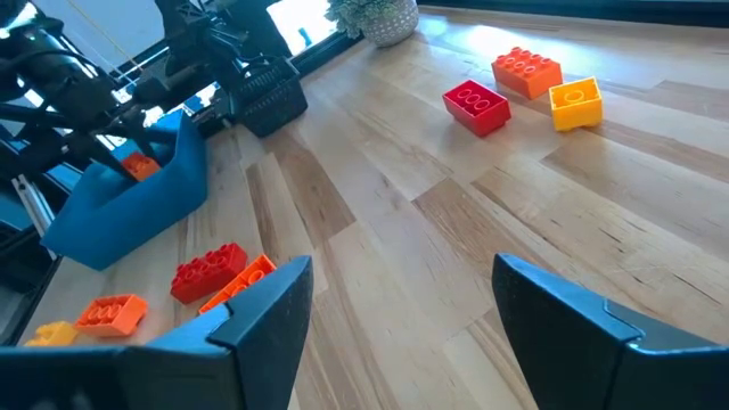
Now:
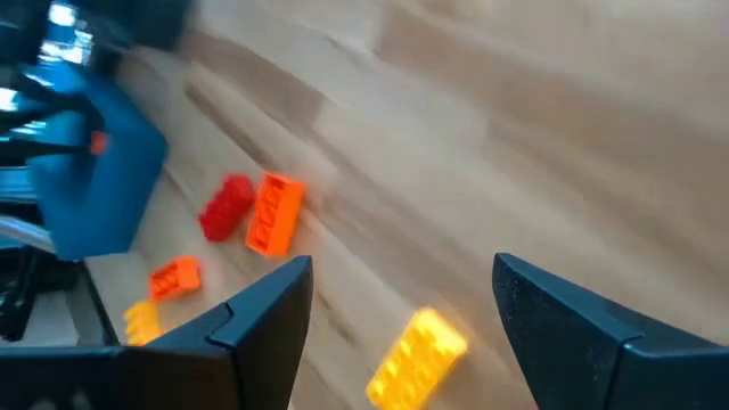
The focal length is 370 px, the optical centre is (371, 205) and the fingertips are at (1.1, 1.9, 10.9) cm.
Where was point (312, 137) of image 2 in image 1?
[322, 245]
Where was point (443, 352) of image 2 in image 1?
out of view
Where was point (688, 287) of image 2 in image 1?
out of view
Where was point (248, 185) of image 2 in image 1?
[242, 259]
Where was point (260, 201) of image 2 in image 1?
[240, 278]
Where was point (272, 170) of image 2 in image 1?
[270, 255]
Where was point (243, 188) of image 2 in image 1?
[234, 259]
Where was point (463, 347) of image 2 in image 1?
out of view
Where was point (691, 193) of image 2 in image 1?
out of view
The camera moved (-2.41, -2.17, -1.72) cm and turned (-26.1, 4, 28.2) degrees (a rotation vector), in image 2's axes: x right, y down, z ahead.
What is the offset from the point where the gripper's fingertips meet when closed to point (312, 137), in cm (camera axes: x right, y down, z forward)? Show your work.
Same point in image 1: (322, 245)
Lens distortion: small
With the camera's turn undone = (322, 245) rotated by (26.1, -4, -28.2) degrees = (277, 105)
Shift in x = 277 - 312 = -35 px
Pixels from centre = 277 - 371 = -94 px
Depth = (focal length × move right - pixels from centre × move ahead) / shift = (370 × (-2.41) - (-94) × (-1.72)) / (-35) = (-891.7 - 161.68) / (-35) = -1053.38 / (-35) = 30.1 cm
Right of the camera = (x - centre x) × depth / focal length = (312 - 371) × 30.1 / 370 = -4.8 cm
Down from the camera = (y - centre y) × depth / focal length = (137 - 205) × 30.1 / 370 = -5.5 cm
From the fingertips = (right, down, depth) - fingertips = (-4.8, -5.5, 30.1) - (1.1, 1.9, 10.9) = (-5.9, -7.4, 19.2) cm
Is that point where the fingertips would close? no
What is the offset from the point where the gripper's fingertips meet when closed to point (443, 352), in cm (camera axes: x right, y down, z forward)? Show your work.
Same point in image 1: out of view, so can't triangulate
Estimated depth ≈ 20.8 cm
Right of the camera = (x - centre x) × depth / focal length = (443 - 371) × 20.8 / 370 = 4.0 cm
Down from the camera = (y - centre y) × depth / focal length = (352 - 205) × 20.8 / 370 = 8.3 cm
From the fingertips = (right, down, depth) - fingertips = (4.0, 8.3, 20.8) - (1.1, 1.9, 10.9) = (2.9, 6.4, 9.9) cm
Is that point where the fingertips would close? no
